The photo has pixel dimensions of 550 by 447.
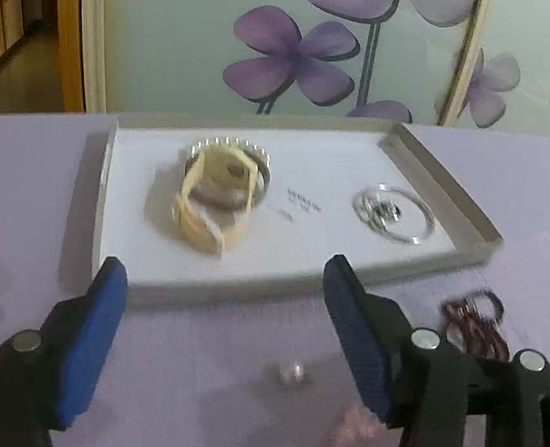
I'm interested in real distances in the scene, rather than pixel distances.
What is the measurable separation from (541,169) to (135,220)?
528 millimetres

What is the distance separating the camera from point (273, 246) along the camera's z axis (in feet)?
0.896

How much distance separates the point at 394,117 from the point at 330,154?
1.887 feet

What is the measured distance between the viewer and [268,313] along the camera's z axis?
0.760 feet

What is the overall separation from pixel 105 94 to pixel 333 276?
69.0cm

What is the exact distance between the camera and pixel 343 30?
697 mm

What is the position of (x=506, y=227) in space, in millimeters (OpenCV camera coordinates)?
(231, 12, 341)

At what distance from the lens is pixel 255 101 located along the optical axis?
763mm

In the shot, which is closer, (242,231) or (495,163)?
(242,231)

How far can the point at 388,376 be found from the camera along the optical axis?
0.250 feet

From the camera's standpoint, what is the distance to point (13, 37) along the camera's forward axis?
229.9cm

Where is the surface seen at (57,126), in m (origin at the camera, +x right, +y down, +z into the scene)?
(-0.216, -0.092, 0.337)

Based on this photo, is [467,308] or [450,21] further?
[450,21]

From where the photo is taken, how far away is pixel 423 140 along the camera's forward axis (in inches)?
17.71

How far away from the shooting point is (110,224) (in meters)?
0.254

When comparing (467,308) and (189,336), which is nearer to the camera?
(189,336)

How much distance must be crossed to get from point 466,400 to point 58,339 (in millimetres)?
85

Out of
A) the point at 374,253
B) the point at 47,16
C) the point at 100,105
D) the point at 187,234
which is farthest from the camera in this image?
the point at 47,16

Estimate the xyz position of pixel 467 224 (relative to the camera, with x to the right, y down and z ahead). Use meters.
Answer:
(0.170, 0.006, 0.315)

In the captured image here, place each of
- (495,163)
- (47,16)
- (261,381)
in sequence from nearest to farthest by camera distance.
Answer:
(261,381) → (495,163) → (47,16)

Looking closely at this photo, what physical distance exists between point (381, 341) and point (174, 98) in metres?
0.721

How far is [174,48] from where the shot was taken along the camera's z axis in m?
0.646

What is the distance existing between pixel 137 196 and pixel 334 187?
16.7 centimetres
